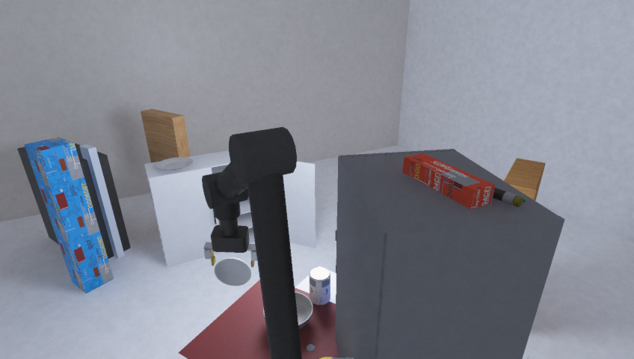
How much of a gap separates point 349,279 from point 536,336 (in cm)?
186.3

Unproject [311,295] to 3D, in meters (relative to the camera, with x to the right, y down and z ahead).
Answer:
(-0.019, 0.402, 1.233)

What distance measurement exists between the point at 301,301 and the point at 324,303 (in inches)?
3.15

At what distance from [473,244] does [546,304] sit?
7.378ft

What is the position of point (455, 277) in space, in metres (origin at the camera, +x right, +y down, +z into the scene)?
(0.230, 0.163, 0.591)

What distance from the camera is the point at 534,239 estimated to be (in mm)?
583

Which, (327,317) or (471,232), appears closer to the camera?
(471,232)

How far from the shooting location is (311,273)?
1.223m

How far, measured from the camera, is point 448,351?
660 mm

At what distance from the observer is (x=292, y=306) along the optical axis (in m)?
0.620

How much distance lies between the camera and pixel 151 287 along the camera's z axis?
8.175 feet

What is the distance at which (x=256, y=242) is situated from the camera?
0.582m

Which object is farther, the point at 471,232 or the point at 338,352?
the point at 338,352

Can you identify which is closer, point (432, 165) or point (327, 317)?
point (432, 165)

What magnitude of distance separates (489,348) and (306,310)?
0.639 metres

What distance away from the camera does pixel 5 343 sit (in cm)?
206.0

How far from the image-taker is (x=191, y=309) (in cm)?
229.8
